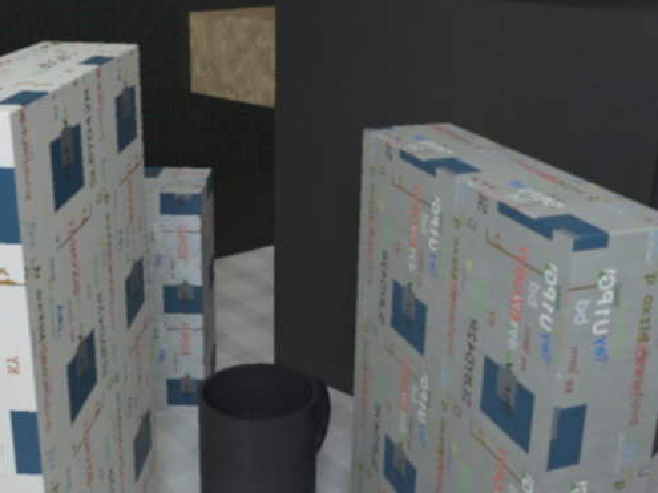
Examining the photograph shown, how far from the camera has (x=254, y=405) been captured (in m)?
0.627

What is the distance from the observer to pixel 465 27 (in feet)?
2.030

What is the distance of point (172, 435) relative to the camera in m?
0.714

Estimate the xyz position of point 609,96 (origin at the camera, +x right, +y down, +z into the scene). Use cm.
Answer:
(17.7, -9.5, 56.6)

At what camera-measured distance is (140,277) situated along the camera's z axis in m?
0.548

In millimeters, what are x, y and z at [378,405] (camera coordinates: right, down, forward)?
(29, 95, 538)

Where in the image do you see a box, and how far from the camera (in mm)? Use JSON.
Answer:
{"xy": [23, 306], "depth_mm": 360}

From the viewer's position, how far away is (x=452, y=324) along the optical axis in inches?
17.32

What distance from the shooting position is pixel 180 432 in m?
0.718

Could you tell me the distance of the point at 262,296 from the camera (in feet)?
3.211

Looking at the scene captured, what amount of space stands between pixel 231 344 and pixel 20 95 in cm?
52.6

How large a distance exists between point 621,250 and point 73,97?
9.69 inches

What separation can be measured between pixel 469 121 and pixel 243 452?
0.901 feet

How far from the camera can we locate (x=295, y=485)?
22.60 inches

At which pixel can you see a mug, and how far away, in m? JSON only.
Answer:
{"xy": [259, 456], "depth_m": 0.556}
